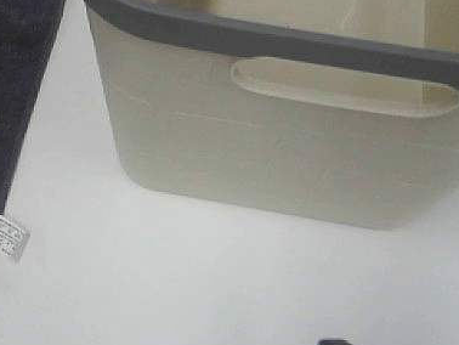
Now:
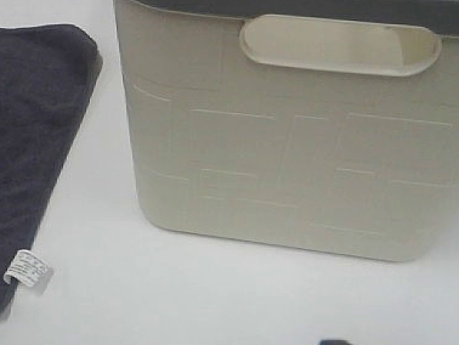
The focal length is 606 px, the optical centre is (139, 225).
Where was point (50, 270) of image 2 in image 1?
[25, 235]
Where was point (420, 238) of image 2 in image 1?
[405, 219]
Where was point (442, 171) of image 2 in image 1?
[438, 181]
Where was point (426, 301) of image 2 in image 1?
[400, 276]
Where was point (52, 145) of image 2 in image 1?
[23, 74]
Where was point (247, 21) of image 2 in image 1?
[239, 58]
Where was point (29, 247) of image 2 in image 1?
[2, 209]
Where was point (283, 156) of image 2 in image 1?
[272, 156]
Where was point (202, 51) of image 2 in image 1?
[187, 74]
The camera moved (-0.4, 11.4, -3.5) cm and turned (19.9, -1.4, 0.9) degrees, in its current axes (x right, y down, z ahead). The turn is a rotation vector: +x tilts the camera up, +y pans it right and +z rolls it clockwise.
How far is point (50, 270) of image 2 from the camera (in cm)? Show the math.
Match in image 1: (25, 235)
Lens distortion: small
Corrected for the turn = (25, 235) rotated by (-19.9, 1.4, -0.9) degrees = (35, 457)
Shift in y = 457 - 270 = 187 px
Pixels from centre = 457 - 225 = 232 px
Depth = (focal length * move down - pixels from centre * move ahead) / shift = (606 * 11.4 - 232 * (-3.5)) / 187 = (6908.4 - (-812)) / 187 = 7720.4 / 187 = 41.3 cm
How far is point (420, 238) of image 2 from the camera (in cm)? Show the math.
Match in image 1: (405, 219)
Lens distortion: small
Corrected for the turn = (405, 219) rotated by (-19.9, 1.4, -0.9) degrees = (441, 434)
Shift in y = 434 - 238 = 196 px
Pixels from centre = 434 - 225 = 209 px
Depth = (focal length * move down - pixels from centre * move ahead) / shift = (606 * 11.4 - 209 * (-3.5)) / 196 = (6908.4 - (-731.5)) / 196 = 7639.9 / 196 = 39.0 cm
